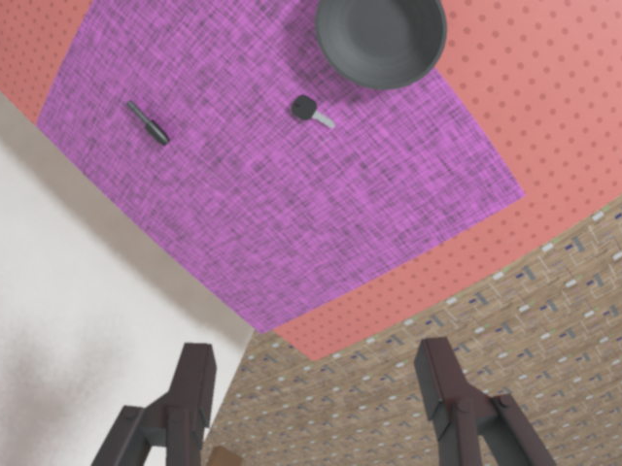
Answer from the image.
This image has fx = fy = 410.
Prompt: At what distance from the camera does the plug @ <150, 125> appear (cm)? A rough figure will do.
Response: The depth is 36 centimeters.

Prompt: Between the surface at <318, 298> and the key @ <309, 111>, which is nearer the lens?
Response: It looks like the key @ <309, 111> is nearer.

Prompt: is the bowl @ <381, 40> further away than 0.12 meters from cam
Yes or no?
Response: Yes.

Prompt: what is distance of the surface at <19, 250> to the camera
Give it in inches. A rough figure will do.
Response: It's roughly 22 inches from the lens.

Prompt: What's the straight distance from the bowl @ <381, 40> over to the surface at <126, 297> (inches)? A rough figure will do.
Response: About 23 inches.

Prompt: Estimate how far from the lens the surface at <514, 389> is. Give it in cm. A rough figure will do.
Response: It's roughly 170 centimeters from the lens.

